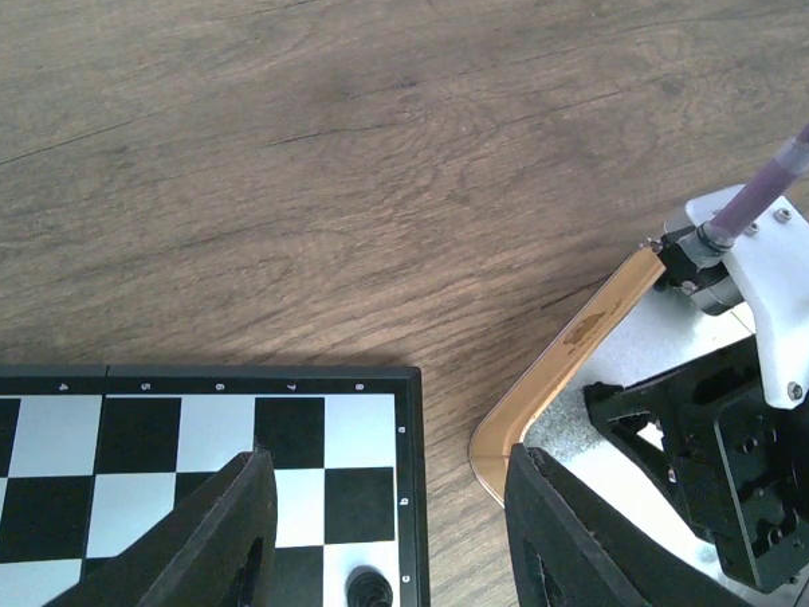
<question>Left or right of the claw is the board at (75, 458)?</question>
<answer>left</answer>
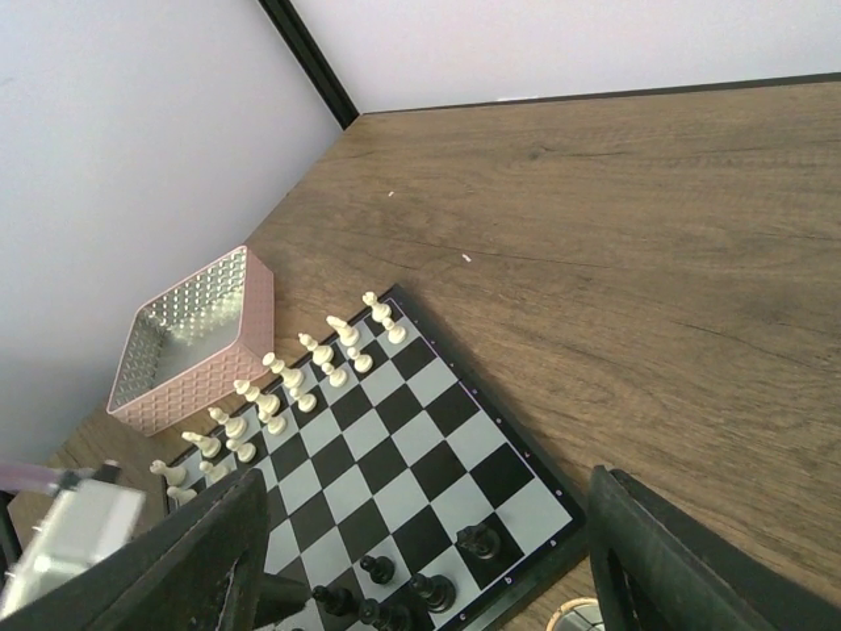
<question>Left or right of the claw is the black pawn at (381, 568)?</question>
<answer>left</answer>
